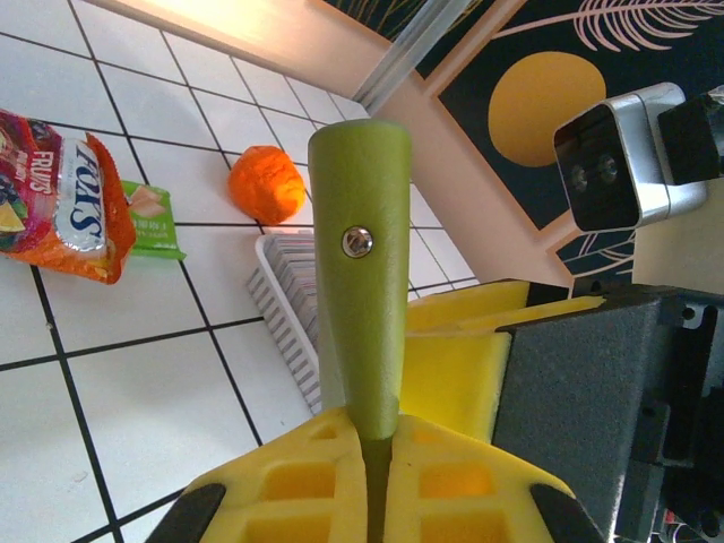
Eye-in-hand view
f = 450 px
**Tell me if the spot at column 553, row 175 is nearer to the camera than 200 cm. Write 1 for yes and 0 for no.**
1

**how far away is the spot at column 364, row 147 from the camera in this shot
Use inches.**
around 3.1 in

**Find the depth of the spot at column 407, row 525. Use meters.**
around 0.056 m

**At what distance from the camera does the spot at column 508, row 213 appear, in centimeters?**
around 73.7 cm

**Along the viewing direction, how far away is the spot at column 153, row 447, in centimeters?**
around 26.4 cm

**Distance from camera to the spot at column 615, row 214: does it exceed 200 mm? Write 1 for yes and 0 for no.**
0

